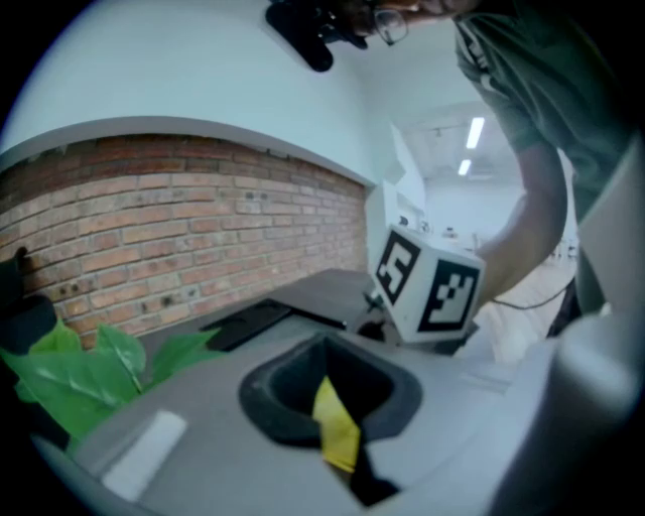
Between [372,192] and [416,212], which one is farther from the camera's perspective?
[416,212]

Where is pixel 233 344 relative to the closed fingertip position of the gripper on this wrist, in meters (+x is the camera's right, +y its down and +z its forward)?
(-0.168, 0.101, 0.118)

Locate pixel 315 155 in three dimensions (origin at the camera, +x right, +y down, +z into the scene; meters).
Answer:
(-0.033, -0.528, 0.690)

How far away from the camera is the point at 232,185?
0.522 m

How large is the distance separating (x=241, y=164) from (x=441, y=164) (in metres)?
5.514

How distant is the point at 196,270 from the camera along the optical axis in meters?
0.447

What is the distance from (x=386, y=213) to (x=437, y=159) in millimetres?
4072

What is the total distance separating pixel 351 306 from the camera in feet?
1.600

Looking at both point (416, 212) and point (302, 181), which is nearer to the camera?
point (302, 181)

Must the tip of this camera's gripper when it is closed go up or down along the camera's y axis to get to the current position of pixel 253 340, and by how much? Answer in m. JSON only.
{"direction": "down", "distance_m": 0.104}

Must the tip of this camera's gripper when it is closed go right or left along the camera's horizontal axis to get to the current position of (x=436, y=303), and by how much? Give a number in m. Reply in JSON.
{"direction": "right", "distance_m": 0.064}

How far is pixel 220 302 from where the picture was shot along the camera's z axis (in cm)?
51.3

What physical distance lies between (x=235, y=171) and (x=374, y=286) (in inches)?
26.51

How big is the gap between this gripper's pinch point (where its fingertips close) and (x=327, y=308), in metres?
0.398

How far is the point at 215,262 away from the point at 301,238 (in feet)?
1.461

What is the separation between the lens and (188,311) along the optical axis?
1.384 ft

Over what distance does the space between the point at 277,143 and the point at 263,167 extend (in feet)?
0.421

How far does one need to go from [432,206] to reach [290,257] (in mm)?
5684

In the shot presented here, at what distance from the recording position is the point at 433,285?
0.078m

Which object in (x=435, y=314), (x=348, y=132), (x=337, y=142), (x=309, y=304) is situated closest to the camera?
(x=435, y=314)

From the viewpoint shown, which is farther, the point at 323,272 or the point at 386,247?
the point at 323,272

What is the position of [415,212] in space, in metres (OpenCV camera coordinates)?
(2.355, -1.172, 3.390)

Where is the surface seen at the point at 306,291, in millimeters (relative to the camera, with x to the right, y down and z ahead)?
(-67, 145, 645)

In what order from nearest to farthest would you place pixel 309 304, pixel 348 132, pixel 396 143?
pixel 309 304 < pixel 348 132 < pixel 396 143

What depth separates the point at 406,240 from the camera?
102 mm

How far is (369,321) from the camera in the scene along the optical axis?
16.8 cm

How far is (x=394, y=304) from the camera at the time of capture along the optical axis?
0.103 metres
